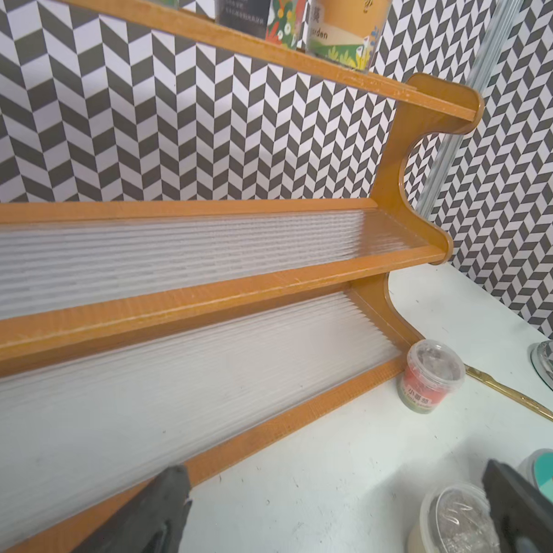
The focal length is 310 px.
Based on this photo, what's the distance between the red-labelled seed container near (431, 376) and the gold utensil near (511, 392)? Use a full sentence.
The real-world distance between the red-labelled seed container near (431, 376) and the gold utensil near (511, 392) is approximately 191 millimetres.
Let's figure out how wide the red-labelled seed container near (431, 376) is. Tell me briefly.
The red-labelled seed container near (431, 376) is roughly 85 millimetres across.
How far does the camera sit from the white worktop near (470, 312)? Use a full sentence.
From where the picture was taken, the white worktop near (470, 312) is about 610 millimetres away.
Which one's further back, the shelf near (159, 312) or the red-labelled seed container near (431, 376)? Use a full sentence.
Of the shelf near (159, 312) and the red-labelled seed container near (431, 376), the one with the larger depth is the red-labelled seed container.
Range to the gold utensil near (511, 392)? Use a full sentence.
The distance between the lens and the gold utensil near (511, 392) is 454 millimetres.
